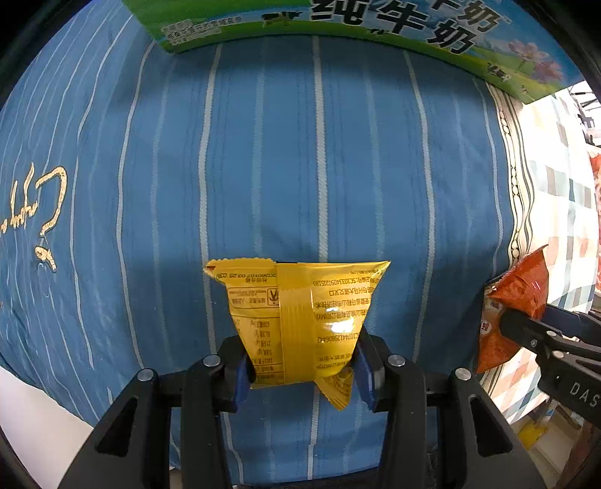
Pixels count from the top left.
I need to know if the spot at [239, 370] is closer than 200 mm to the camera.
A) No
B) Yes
B)
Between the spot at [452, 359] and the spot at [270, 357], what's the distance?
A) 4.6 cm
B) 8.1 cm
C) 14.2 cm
C)
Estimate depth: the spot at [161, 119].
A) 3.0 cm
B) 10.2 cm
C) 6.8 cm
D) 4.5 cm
B)
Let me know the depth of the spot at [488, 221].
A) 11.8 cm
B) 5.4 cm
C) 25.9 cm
A)
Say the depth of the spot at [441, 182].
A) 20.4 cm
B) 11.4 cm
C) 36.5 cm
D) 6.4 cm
B)
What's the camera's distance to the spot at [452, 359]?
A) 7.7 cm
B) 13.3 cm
B)
